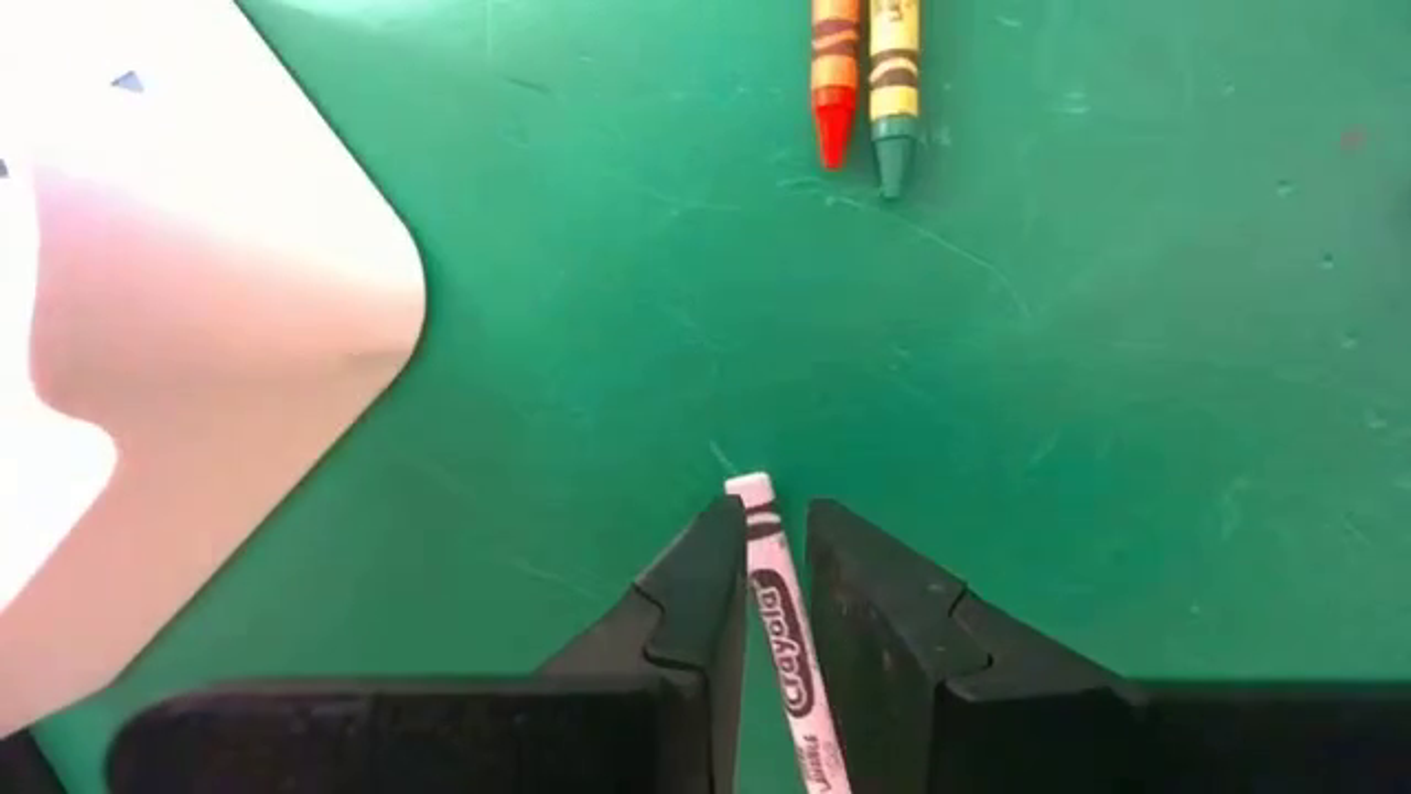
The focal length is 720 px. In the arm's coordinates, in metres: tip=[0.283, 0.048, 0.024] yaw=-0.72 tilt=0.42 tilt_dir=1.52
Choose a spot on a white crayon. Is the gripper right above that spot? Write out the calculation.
White crayon: pixel (777, 629)
Going straight down, the gripper lands at: (808, 496)
Error right in the image ~ -0.006 m
Error up in the image ~ -0.027 m
Image right, in the arm's axes = (cos(yaw), sin(yaw)) = (cos(-0.72), sin(-0.72)) = (0.752, -0.659)
Image up, in the arm's axes = (-sin(yaw), cos(yaw)) = (0.659, 0.752)
Move = error right * image right + error up * image up = -0.006 * (0.752, -0.659) + (-0.027) * (0.659, 0.752) = (-0.022, -0.016) m
Goal = tip + move = (0.283, 0.048) + (-0.022, -0.016) = (0.261, 0.032) m
Distance to move = sqrt((-0.022)**2 + (-0.016)**2) = 0.027 m
Lined up (within 0.02 m)? 0.027 >= 0.02, so no
